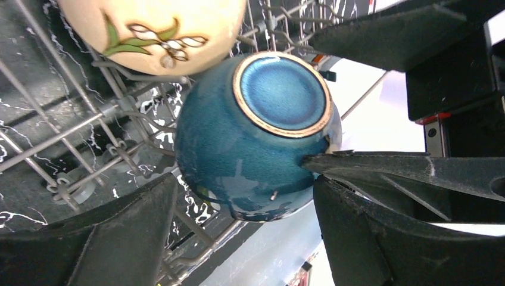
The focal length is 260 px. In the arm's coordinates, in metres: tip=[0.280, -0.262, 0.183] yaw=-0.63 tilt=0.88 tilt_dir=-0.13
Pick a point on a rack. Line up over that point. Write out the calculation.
Rack: at (59, 137)
Spot straight below the gripper: (243, 176)
Offset right in the picture ≈ -0.060 m
Offset up in the picture ≈ 0.003 m
Picture right, in the arm's axes = (cos(yaw), sin(yaw)) = (cos(-0.63), sin(-0.63)) = (0.808, -0.589)
Picture up, in the arm's axes = (-sin(yaw), cos(yaw)) = (0.589, 0.808)
Move = offset right * picture right + offset up * picture up = -0.060 * (0.808, -0.589) + 0.003 * (0.589, 0.808) = (-0.047, 0.038) m
New position = tip + move = (0.280, -0.262) + (-0.047, 0.038) = (0.233, -0.224) m
Distance to move = sqrt((-0.047)^2 + 0.038^2) = 0.060 m
Lined up already (within 0.02 m)? 0.060 >= 0.02, so no
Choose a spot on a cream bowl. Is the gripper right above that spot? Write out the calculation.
Cream bowl: at (155, 24)
Spot straight below the gripper: (243, 176)
Offset right in the picture ≈ -0.018 m
Offset up in the picture ≈ 0.079 m
Picture right, in the arm's axes = (cos(yaw), sin(yaw)) = (cos(-0.63), sin(-0.63)) = (0.808, -0.589)
Picture up, in the arm's axes = (-sin(yaw), cos(yaw)) = (0.589, 0.808)
Move = offset right * picture right + offset up * picture up = -0.018 * (0.808, -0.589) + 0.079 * (0.589, 0.808) = (0.032, 0.074) m
New position = tip + move = (0.280, -0.262) + (0.032, 0.074) = (0.312, -0.188) m
Distance to move = sqrt(0.032^2 + 0.074^2) = 0.081 m
Lined up (within 0.02 m)? 0.081 >= 0.02, so no
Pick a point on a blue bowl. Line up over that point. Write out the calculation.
Blue bowl: at (238, 149)
Spot straight below the gripper: (243, 176)
Offset right in the picture ≈ -0.004 m
Offset up in the picture ≈ 0.019 m
Picture right, in the arm's axes = (cos(yaw), sin(yaw)) = (cos(-0.63), sin(-0.63)) = (0.808, -0.589)
Picture up, in the arm's axes = (-sin(yaw), cos(yaw)) = (0.589, 0.808)
Move = offset right * picture right + offset up * picture up = -0.004 * (0.808, -0.589) + 0.019 * (0.589, 0.808) = (0.008, 0.018) m
New position = tip + move = (0.280, -0.262) + (0.008, 0.018) = (0.288, -0.244) m
Distance to move = sqrt(0.008^2 + 0.018^2) = 0.01970 m
Lined up already (within 0.02 m)? 0.01970 < 0.02, so yes
